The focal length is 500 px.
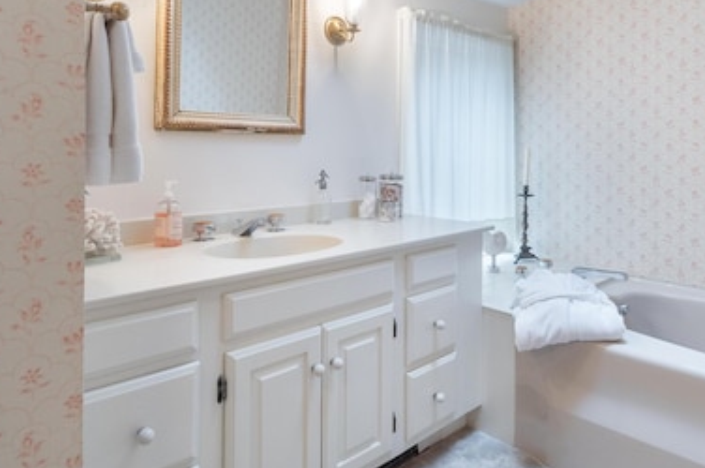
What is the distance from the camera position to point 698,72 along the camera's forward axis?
204 centimetres

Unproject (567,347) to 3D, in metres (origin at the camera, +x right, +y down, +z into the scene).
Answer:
(0.80, 0.42, 1.78)

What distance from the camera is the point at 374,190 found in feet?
7.67

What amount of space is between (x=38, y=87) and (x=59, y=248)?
0.23 metres

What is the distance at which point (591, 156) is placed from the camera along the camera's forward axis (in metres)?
2.52

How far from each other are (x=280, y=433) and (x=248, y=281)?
453 millimetres

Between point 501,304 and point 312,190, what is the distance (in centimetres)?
94

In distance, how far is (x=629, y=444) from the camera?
162 cm

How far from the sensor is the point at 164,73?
5.77 feet

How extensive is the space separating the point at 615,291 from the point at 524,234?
1.92 feet

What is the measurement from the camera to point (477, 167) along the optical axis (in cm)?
267

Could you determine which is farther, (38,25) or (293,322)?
(293,322)

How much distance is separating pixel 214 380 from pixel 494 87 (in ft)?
6.89

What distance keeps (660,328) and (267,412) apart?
184cm

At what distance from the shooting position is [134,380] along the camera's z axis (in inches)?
50.6

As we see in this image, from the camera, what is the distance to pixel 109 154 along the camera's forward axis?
53.0 inches

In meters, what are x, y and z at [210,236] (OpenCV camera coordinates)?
(-0.46, 0.00, 1.87)

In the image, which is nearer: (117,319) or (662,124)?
(117,319)

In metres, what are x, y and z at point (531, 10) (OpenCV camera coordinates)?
(1.07, -1.34, 2.71)

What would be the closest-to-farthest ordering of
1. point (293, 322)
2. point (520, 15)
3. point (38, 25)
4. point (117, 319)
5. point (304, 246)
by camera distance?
point (38, 25)
point (117, 319)
point (293, 322)
point (304, 246)
point (520, 15)

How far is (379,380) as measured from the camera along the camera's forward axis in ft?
5.76

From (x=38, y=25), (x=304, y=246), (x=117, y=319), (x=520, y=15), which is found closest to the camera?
(x=38, y=25)

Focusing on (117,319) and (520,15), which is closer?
(117,319)
